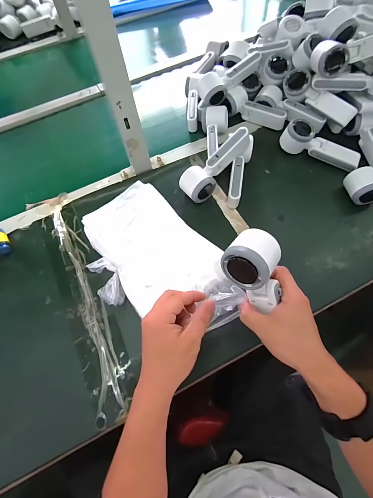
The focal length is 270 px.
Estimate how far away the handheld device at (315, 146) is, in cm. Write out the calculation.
Edges: (283, 130), (357, 168)
Real size ≈ 17.8 cm
Size in the image = √((357 - 283)² + (168 - 130)²) = 83 px
Distance = focal length × real size / size in the image = 270 × 17.8 / 83 = 57.9 cm
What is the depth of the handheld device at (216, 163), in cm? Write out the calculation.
Edges: (216, 126), (195, 203)
Real size ≈ 16.0 cm
Size in the image = √((216 - 195)² + (203 - 126)²) = 80 px
Distance = focal length × real size / size in the image = 270 × 16.0 / 80 = 54.0 cm
